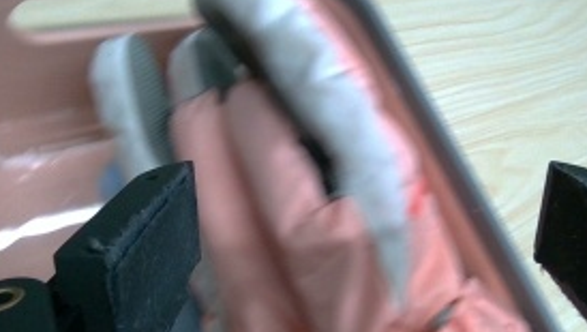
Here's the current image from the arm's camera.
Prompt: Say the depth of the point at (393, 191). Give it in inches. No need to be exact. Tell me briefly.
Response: Roughly 5 inches from the viewpoint.

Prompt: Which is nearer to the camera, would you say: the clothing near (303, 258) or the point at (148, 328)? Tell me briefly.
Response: The point at (148, 328) is closer.

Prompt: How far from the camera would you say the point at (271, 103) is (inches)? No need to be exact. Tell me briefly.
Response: Depth: 6 inches.

